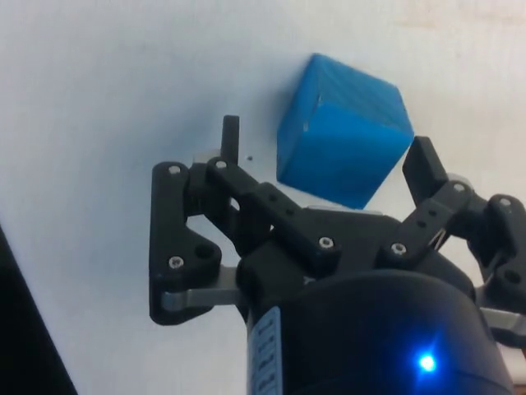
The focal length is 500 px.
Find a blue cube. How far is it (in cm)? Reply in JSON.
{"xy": [344, 132], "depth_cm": 22.5}
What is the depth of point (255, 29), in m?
0.249
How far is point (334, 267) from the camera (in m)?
0.136
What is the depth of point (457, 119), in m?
0.279
